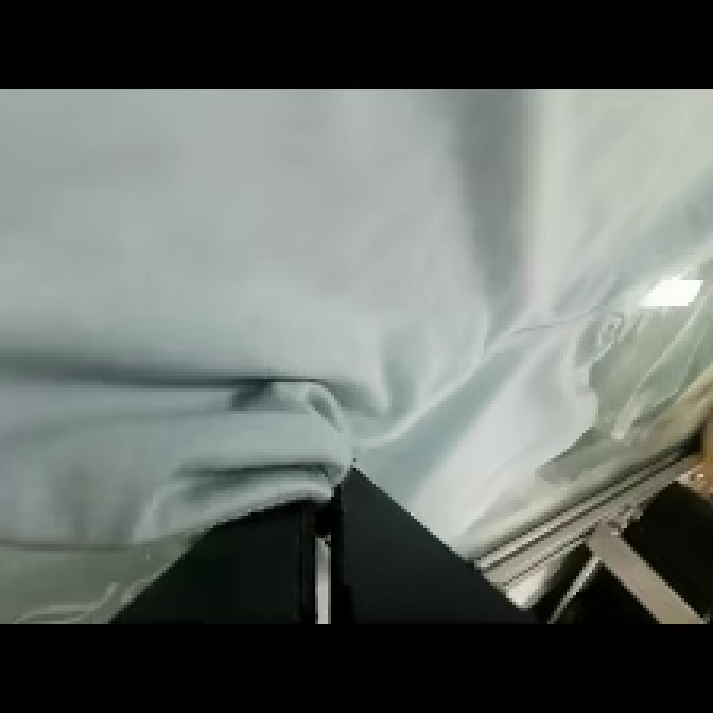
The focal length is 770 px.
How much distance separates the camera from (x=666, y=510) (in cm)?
51.2

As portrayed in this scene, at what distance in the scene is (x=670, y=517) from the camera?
0.508 m
